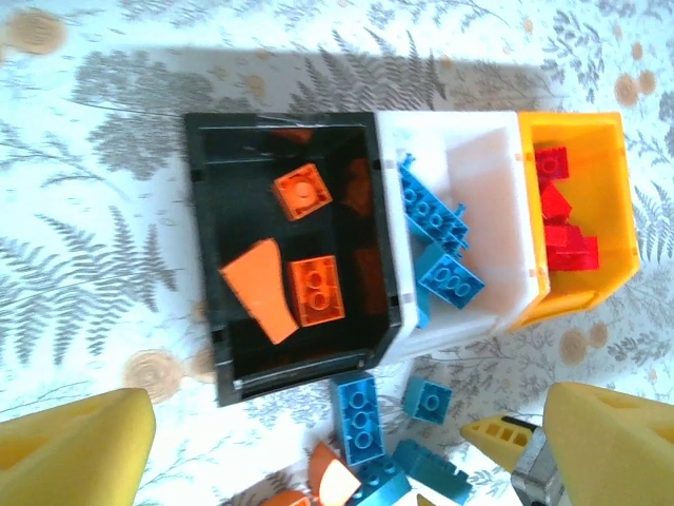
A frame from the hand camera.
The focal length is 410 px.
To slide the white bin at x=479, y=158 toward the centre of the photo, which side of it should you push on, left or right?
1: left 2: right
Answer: 2
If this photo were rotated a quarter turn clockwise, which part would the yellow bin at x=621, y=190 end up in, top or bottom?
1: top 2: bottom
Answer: 2
